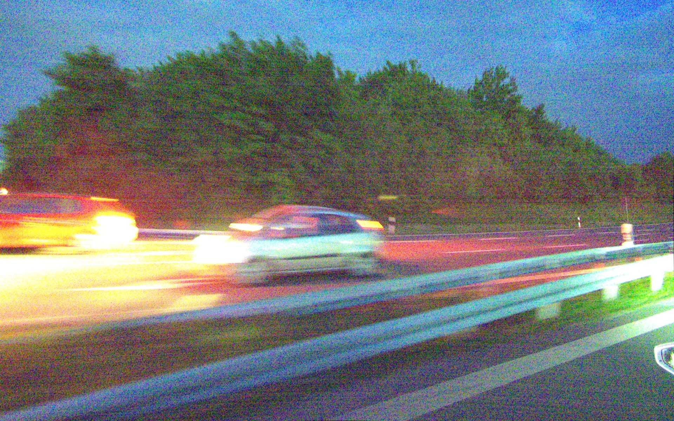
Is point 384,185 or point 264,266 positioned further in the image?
point 384,185

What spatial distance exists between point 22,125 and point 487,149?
167ft

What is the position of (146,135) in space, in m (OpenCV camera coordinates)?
(-12.28, -4.77, 22.04)

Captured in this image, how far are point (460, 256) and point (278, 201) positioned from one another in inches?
592

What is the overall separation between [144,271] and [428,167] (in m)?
23.7

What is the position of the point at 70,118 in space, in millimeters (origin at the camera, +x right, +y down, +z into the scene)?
(-16323, -5499, 20971)

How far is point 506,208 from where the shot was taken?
3320cm

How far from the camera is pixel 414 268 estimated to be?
29.9 feet

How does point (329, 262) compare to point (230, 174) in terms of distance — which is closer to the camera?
point (329, 262)

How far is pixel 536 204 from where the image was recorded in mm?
35707

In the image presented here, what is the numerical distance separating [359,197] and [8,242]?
67.1 feet

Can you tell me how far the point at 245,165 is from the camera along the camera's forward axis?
2512cm

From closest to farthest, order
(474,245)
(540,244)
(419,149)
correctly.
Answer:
(474,245)
(540,244)
(419,149)

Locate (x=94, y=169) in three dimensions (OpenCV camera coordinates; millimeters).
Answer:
(-14680, -2517, 20755)

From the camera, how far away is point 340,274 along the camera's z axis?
7.95 m

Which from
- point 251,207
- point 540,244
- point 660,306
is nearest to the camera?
point 660,306

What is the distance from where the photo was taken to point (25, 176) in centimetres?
2620

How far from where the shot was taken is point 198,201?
21890 mm

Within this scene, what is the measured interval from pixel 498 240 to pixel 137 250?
15.9 m

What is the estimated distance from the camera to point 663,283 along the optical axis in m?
8.46

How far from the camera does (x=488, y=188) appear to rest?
113 ft

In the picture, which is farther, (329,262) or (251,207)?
(251,207)

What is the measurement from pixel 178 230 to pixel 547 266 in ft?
50.9
